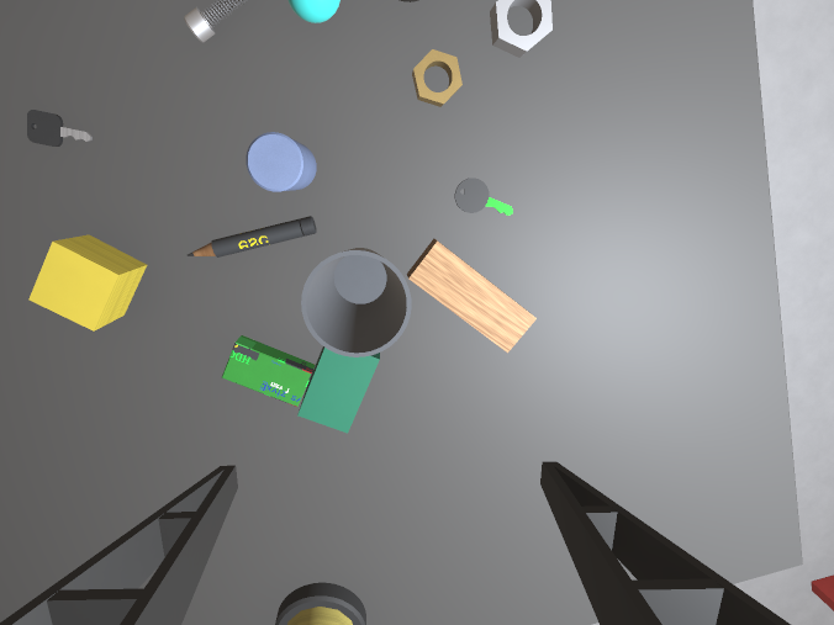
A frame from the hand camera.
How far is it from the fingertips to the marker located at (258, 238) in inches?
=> 12.2
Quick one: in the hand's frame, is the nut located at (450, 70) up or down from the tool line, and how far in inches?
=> up 5.6
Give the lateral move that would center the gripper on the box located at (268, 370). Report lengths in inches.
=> left 3.9
